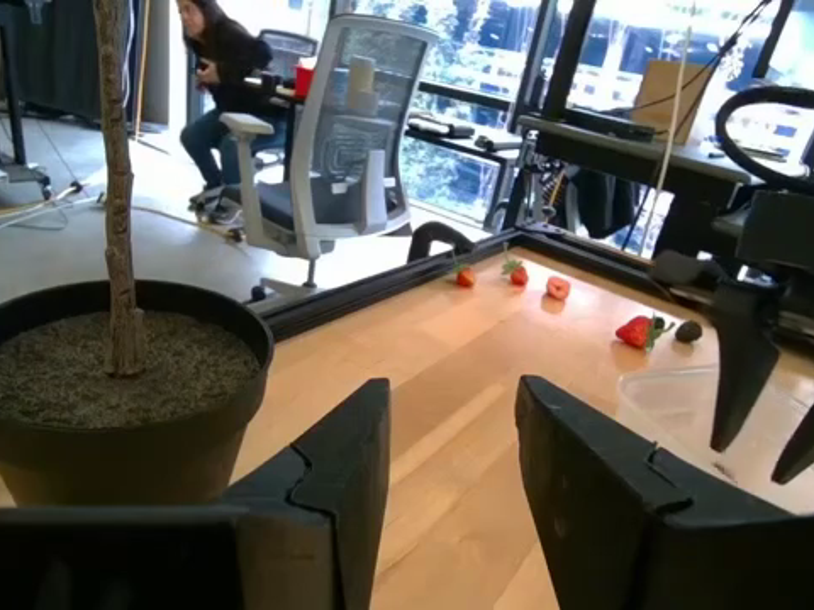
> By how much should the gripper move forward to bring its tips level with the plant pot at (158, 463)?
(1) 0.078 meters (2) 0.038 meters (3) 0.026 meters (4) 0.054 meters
1
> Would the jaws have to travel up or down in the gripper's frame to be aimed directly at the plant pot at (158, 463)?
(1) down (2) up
1
